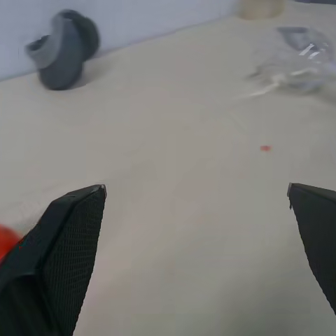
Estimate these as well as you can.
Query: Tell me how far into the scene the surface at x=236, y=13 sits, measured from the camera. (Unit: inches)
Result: About 28 in
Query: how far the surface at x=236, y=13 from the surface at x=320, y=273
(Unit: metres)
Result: About 0.79 m
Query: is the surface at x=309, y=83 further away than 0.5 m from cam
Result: No
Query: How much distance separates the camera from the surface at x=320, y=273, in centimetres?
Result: About 8 cm
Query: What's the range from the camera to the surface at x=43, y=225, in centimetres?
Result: About 7 cm
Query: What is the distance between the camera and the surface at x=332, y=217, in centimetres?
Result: About 7 cm
